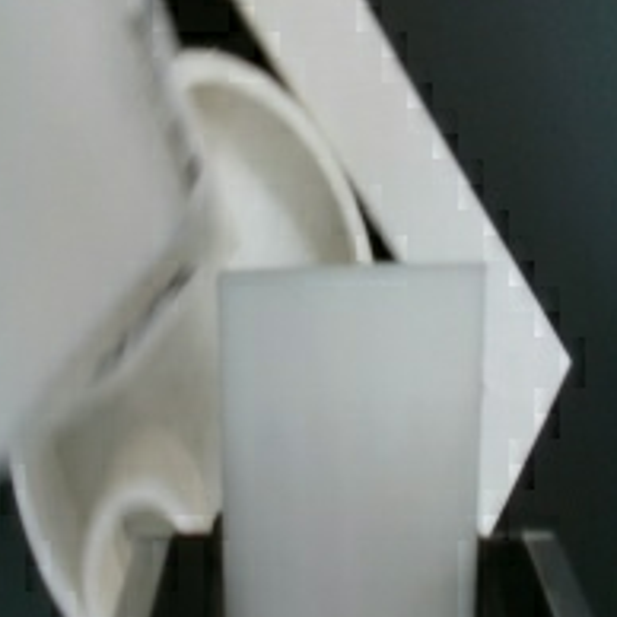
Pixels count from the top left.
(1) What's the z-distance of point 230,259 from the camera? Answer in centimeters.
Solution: 15.3cm
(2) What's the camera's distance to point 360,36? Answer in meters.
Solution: 0.128m
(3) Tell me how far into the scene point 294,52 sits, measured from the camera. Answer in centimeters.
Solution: 12.7cm
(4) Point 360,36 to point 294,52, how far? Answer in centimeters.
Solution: 1.7cm
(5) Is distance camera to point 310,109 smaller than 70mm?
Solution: no
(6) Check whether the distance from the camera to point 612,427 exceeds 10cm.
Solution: yes
